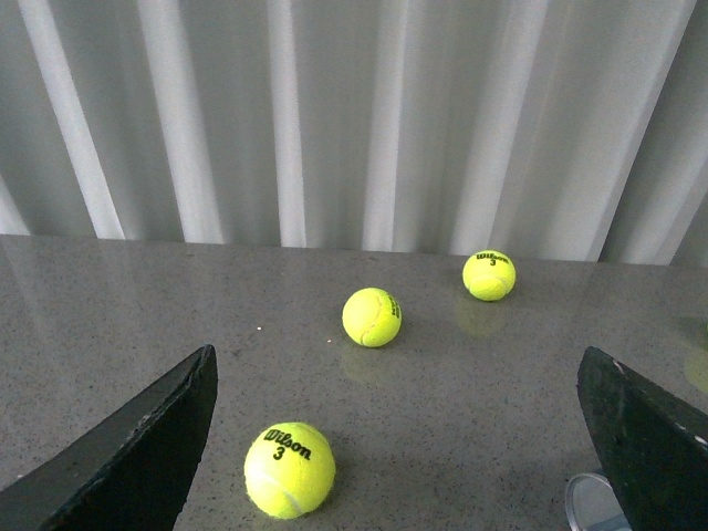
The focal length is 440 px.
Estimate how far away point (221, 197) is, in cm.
68.0
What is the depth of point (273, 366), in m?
0.478
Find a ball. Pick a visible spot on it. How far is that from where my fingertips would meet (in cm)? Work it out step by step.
Where the fingertips would meet: pixel (392, 365), depth ≈ 10.2 cm
Ball: pixel (289, 469), depth ≈ 31.3 cm
Ahead = object depth - fingertip depth = 31.3 - 10.2 = 21.1 cm
Right of the fingertips ≈ -5.5 cm
Down from the fingertips ≈ 11.9 cm
Straight-line distance = √(ahead² + right² + down²) = √(21.1² + (-5.5)² + 11.9²) = 24.8 cm
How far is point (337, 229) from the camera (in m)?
0.725
